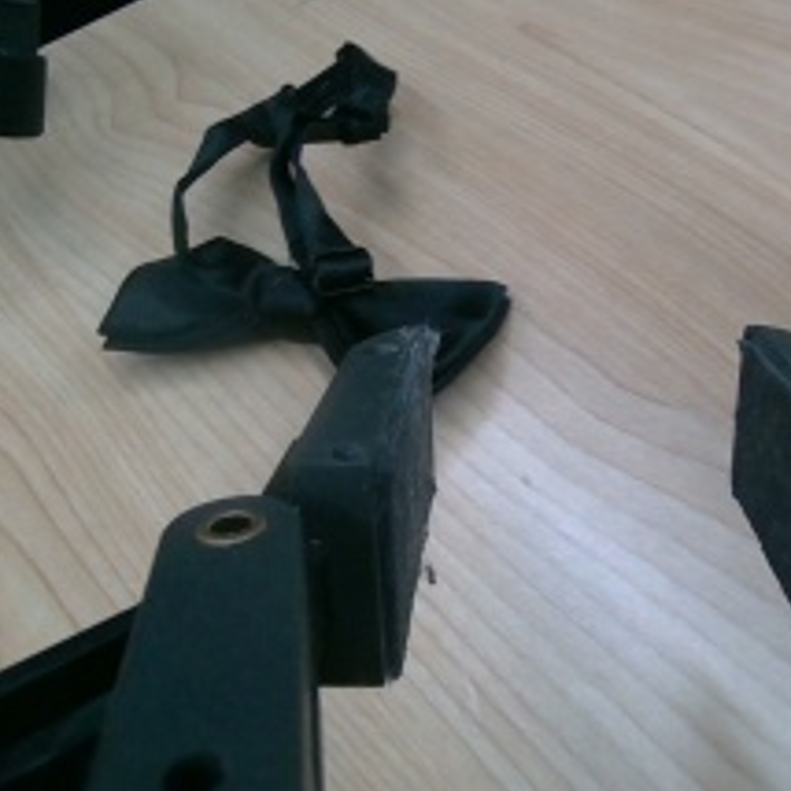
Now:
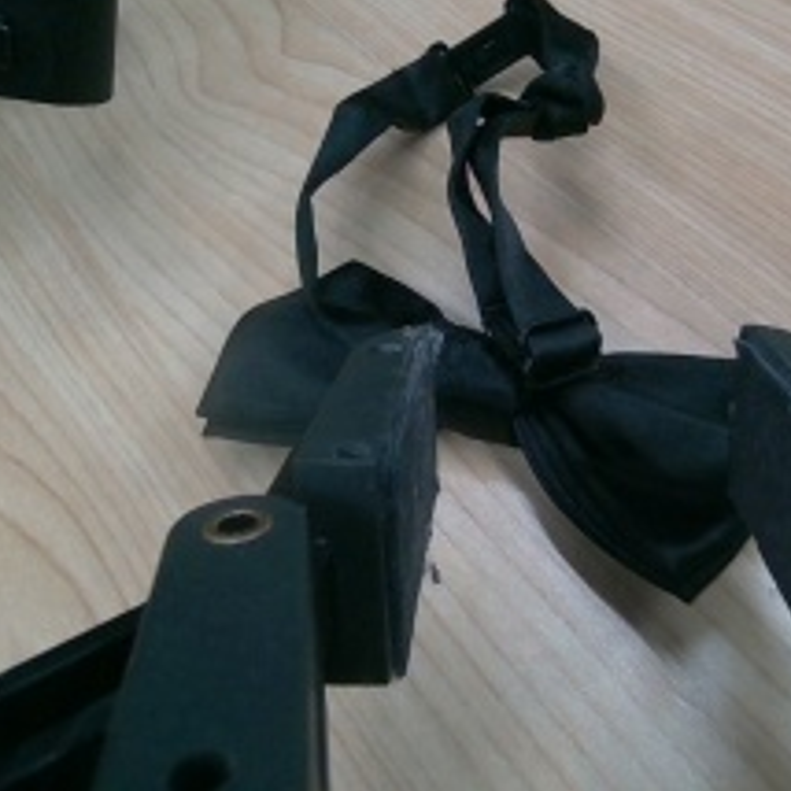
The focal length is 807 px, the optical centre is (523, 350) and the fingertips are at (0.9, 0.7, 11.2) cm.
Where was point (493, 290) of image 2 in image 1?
[295, 236]
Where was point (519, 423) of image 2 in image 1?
[317, 324]
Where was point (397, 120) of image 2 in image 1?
[252, 137]
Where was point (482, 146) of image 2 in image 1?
[294, 144]
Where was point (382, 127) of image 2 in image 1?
[238, 142]
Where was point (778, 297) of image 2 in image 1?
[513, 245]
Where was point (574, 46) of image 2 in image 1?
[373, 80]
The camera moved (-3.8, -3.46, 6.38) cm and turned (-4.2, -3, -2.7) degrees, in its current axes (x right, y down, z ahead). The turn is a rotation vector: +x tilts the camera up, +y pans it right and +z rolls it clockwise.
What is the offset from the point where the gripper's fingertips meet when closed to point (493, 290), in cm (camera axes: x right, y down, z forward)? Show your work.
In image 1: (295, 236)
Lens distortion: small
Without the rotation = (295, 236) rotated by (4.2, 3, 2.7) degrees = (344, 167)
Disparity in x = 344 − 493 = -149 px
Pixels from centre = 344 − 523 = -179 px
Depth = (focal length × move right − pixels from centre × move ahead) / disparity = (807 × (-3.8) − (-179) × 6.38) / (-149) = (-3066.6 − (-1142.02)) / (-149) = -1924.58 / (-149) = 12.9 cm
Right of the camera = (x − centre x) × depth / focal length = (493 − 523) × 12.9 / 807 = -0.5 cm
Down from the camera = (y − centre y) × depth / focal length = (290 − 350) × 12.9 / 807 = -1.0 cm
Offset = (right, down, depth) − fingertips = (-0.5, -1.0, 12.9) − (0.9, 0.7, 11.2) = (-1.4, -1.7, 1.7) cm
Between the fingers? no
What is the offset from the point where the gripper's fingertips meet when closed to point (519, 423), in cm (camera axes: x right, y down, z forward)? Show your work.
In image 1: (317, 324)
Lens distortion: small
Without the rotation = (317, 324) rotated by (4.2, 3, 2.7) degrees = (363, 257)
Disparity in y = 257 − 423 = -166 px
Pixels from centre = 257 − 350 = -93 px
Depth = (focal length × move down − pixels from centre × move ahead) / disparity = (807 × (-3.46) − (-93) × 6.38) / (-166) = (-2792.22 − (-593.34)) / (-166) = -2198.88 / (-166) = 13.2 cm
Right of the camera = (x − centre x) × depth / focal length = (519 − 523) × 13.2 / 807 = -0.1 cm
Down from the camera = (y − centre y) × depth / focal length = (423 − 350) × 13.2 / 807 = 1.2 cm
Offset = (right, down, depth) − fingertips = (-0.1, 1.2, 13.2) − (0.9, 0.7, 11.2) = (-1.0, 0.5, 2.0) cm
Between the fingers? no
